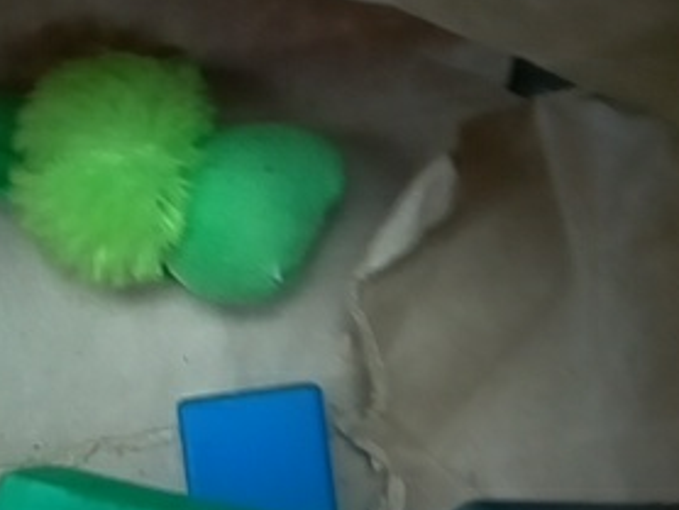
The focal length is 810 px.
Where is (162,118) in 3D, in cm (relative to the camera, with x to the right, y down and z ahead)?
(-3.2, -2.6, 14.8)

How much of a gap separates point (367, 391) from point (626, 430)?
0.060 m

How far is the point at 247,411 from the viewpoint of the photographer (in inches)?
6.44

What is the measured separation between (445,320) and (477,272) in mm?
14

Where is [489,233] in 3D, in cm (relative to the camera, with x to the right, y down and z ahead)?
(3.3, -0.5, 19.4)

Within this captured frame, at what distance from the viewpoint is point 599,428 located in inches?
7.66

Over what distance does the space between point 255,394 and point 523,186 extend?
80 mm

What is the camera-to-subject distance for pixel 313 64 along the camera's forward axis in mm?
190

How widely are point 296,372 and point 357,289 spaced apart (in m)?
0.022

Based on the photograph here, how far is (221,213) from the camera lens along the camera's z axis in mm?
149

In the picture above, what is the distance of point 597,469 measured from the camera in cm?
19.2

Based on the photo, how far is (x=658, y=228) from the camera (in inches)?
7.84

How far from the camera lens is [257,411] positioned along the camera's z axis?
0.164 m

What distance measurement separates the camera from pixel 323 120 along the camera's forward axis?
0.191 meters

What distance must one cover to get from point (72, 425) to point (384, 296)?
7.2 cm

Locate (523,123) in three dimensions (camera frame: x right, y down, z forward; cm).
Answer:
(4.2, -3.1, 20.3)

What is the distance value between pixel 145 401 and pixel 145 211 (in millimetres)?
47

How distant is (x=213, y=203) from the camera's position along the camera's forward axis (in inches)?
5.84
